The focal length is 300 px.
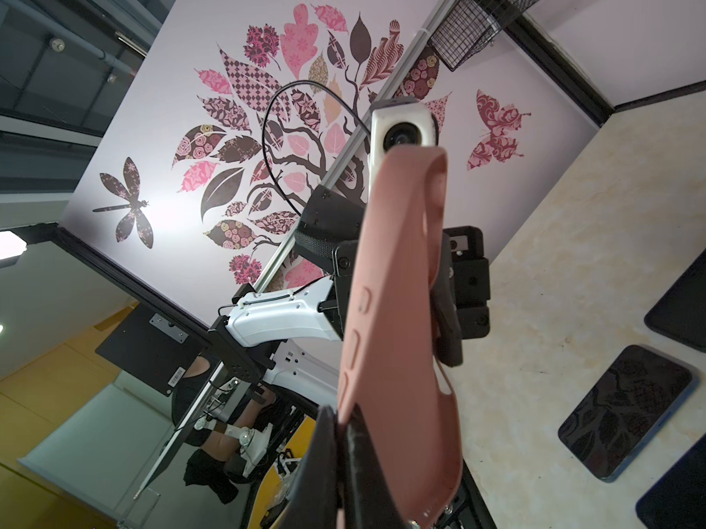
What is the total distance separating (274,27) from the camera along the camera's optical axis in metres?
0.656

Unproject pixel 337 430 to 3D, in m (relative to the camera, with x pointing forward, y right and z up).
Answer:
(0.084, -0.004, -0.043)

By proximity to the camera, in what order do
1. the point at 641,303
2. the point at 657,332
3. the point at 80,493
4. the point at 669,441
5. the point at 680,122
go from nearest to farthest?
the point at 669,441, the point at 657,332, the point at 641,303, the point at 680,122, the point at 80,493

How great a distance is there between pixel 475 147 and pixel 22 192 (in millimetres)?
2934

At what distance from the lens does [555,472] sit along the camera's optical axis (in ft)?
1.281

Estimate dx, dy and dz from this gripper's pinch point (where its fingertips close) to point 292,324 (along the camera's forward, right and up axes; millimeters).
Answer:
(273, -70, -22)

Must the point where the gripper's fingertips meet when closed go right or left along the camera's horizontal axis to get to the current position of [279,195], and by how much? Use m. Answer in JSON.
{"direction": "left", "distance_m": 0.184}

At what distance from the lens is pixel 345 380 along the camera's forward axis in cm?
9.0

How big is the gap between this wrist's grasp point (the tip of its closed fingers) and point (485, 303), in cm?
14.3

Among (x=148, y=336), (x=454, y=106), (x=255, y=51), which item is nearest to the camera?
(x=255, y=51)

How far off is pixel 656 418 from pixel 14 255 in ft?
3.411

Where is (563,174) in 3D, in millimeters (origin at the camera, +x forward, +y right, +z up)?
(707, 489, 199)

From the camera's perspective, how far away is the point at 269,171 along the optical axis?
655mm

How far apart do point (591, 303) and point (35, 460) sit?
3714 mm

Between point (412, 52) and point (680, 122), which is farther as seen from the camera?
point (412, 52)

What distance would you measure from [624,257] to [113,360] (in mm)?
1150

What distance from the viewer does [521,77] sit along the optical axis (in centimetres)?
72.0

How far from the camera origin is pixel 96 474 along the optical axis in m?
2.468

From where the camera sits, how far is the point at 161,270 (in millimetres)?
761

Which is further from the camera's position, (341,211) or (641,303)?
(641,303)

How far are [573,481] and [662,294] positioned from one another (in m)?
0.246

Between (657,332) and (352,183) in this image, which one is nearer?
(657,332)

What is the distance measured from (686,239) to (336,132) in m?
0.632

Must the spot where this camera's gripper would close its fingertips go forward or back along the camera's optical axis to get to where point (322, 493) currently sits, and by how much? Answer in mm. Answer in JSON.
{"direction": "back", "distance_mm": 34}

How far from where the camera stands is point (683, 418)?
1.070 feet

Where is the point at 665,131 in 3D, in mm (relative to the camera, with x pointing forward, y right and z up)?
(541, 549, 221)

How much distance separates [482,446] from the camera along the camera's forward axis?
492mm
